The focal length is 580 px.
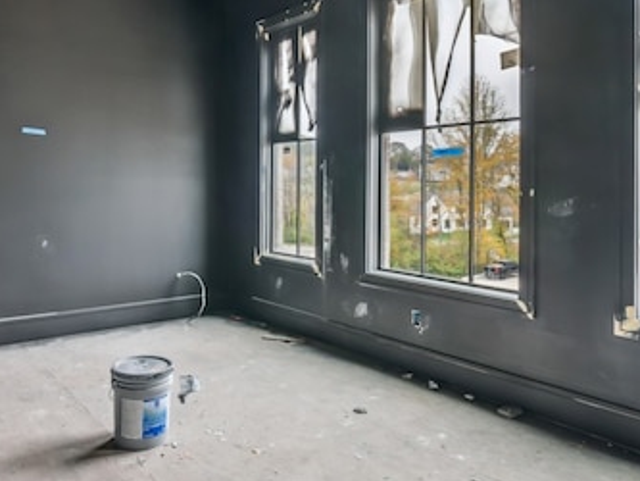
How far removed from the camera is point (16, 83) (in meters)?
4.13

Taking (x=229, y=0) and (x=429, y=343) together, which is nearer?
(x=429, y=343)

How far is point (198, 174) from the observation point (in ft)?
17.2

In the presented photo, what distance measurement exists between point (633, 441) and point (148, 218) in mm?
3695

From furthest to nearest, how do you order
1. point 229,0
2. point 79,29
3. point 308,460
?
point 229,0 → point 79,29 → point 308,460

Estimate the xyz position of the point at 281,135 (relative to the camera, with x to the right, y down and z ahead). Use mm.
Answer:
(-340, -899, 4921)

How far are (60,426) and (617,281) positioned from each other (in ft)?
9.09

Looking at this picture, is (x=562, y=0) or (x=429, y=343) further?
(x=429, y=343)

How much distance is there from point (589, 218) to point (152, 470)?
2317 mm

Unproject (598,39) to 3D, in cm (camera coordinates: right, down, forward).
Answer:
(131, -96, 286)

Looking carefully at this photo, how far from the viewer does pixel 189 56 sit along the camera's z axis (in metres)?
5.07

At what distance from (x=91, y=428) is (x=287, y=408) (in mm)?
1020

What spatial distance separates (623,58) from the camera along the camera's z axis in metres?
2.79

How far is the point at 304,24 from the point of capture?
4621 millimetres

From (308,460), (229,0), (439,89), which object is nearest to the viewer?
(308,460)

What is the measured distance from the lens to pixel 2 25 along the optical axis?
4.03 m

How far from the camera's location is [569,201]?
3033 mm

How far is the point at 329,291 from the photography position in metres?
4.41

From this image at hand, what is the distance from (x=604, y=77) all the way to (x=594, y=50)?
0.46 ft

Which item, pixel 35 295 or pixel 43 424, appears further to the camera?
pixel 35 295

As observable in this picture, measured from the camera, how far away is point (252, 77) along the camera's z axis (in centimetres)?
503

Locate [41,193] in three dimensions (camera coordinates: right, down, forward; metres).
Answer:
(-2.17, -0.37, 4.33)

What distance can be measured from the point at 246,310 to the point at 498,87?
2950 mm
